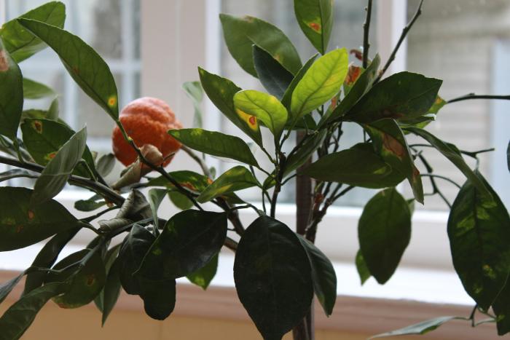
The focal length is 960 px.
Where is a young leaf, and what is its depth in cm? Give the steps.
Position in the image: (80, 64)
Endpoints: (22, 18), (118, 117)
Size in the image = sqrt((118 - 22)**2 + (117 - 18)**2) = 138 px
Real size ~ 9.3 cm
Distance from the camera = focal length * real size / size in the image = 960 * 9.3 / 138 = 64.7 cm
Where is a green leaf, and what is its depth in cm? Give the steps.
Position in the image: (355, 168)
Endpoints: (307, 167), (404, 177)
Size in the image = sqrt((404 - 307)**2 + (177 - 167)**2) = 98 px
Real size ~ 6.8 cm
Distance from the camera = focal length * real size / size in the image = 960 * 6.8 / 98 = 66.6 cm
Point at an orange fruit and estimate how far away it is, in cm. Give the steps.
Position in the image: (146, 129)
Endpoints: (113, 150), (173, 112)
Size in the image = sqrt((173 - 113)**2 + (150 - 112)**2) = 71 px
Real size ~ 5.7 cm
Distance from the camera = focal length * real size / size in the image = 960 * 5.7 / 71 = 77.1 cm
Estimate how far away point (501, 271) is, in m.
0.67
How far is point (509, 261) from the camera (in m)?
0.67
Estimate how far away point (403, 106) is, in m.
0.62
